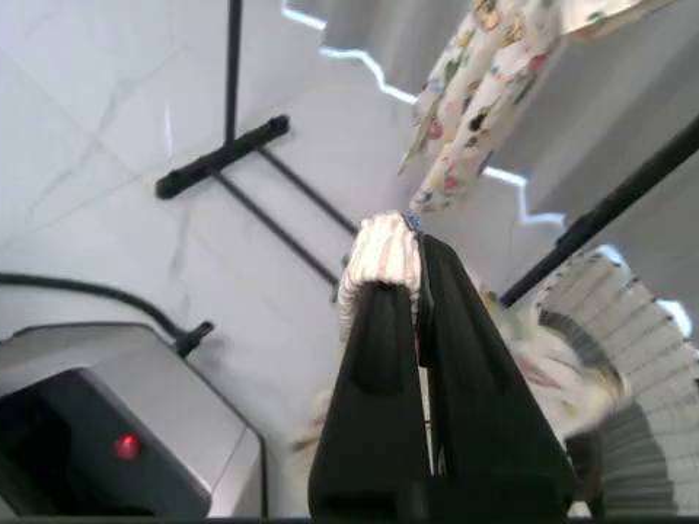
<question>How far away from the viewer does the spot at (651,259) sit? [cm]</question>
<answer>It's about 128.9 cm away.</answer>
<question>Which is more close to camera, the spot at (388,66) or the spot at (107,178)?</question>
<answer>The spot at (107,178) is closer to the camera.</answer>
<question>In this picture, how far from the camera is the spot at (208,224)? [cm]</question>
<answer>I'd estimate 108.8 cm.</answer>
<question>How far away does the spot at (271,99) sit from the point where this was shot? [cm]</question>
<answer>133.7 cm from the camera.</answer>
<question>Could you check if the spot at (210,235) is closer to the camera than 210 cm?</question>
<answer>yes</answer>
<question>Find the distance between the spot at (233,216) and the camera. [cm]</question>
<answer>Roughly 111.6 cm.</answer>
